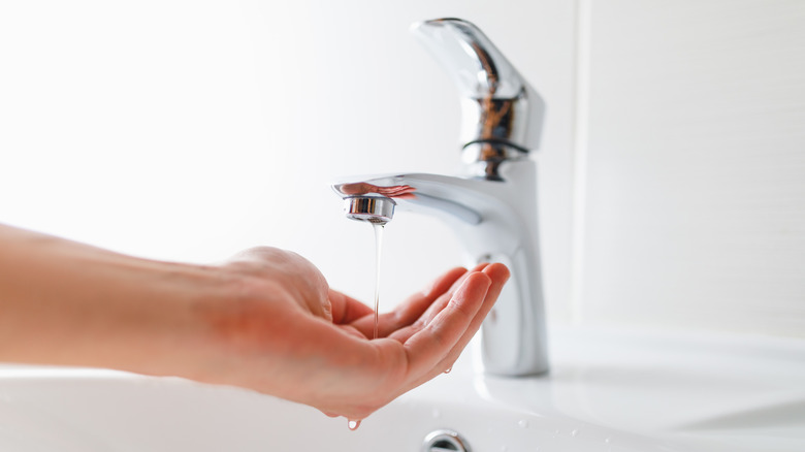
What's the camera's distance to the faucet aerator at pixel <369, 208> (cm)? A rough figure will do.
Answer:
36cm
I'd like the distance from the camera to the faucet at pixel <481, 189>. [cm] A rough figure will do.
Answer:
41cm
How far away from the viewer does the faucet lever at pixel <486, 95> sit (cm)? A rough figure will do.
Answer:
41cm
